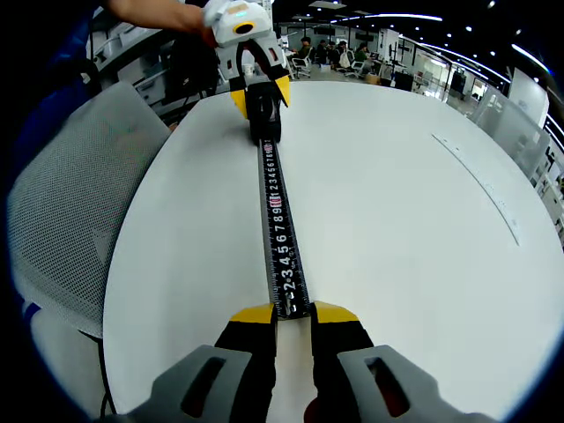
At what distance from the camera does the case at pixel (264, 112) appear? Looking through the camera, the case at pixel (264, 112) is about 22.6 cm away.
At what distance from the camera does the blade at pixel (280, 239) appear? Looking through the camera, the blade at pixel (280, 239) is about 15.0 cm away.
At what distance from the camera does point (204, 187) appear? Looking through the camera, point (204, 187) is about 21.4 cm away.
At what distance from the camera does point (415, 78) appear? Looking through the camera, point (415, 78) is about 313.3 cm away.
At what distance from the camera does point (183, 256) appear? Looking through the camera, point (183, 256) is about 15.7 cm away.
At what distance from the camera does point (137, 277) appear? Looking through the camera, point (137, 277) is about 14.1 cm away.
